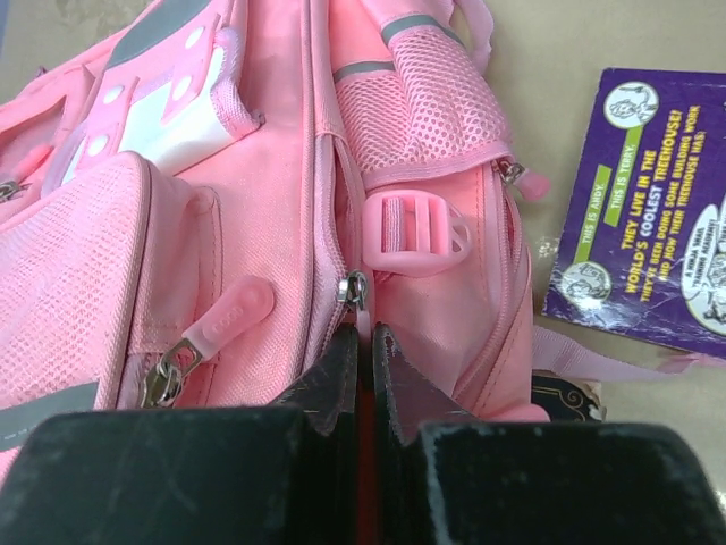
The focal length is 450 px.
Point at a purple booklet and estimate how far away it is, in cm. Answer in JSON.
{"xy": [639, 273], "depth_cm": 21.5}
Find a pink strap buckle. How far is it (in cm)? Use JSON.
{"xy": [416, 235], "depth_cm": 14.9}
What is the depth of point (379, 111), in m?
0.178
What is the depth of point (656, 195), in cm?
21.4
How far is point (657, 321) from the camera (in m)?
0.211
